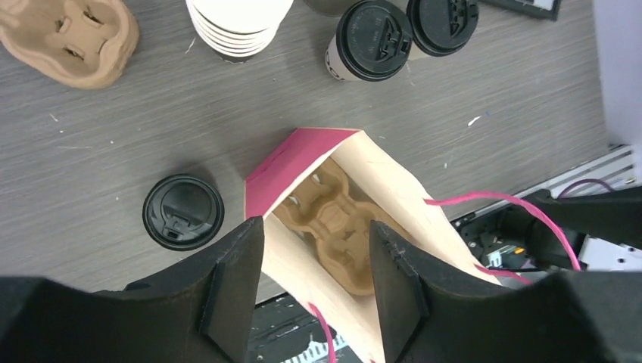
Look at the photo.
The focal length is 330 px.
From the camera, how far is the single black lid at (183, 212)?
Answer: 0.403 meters
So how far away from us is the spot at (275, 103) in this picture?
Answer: 0.460 meters
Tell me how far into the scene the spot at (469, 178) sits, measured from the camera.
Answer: 0.560 meters
